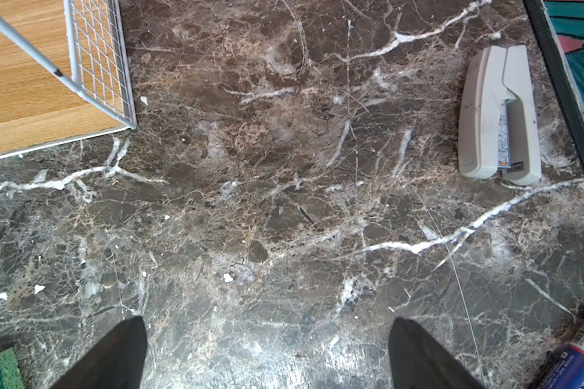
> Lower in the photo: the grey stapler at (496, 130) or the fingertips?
the fingertips
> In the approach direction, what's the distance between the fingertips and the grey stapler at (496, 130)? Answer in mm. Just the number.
159
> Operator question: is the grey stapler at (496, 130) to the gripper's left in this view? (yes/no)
no
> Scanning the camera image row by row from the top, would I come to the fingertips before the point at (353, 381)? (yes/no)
yes
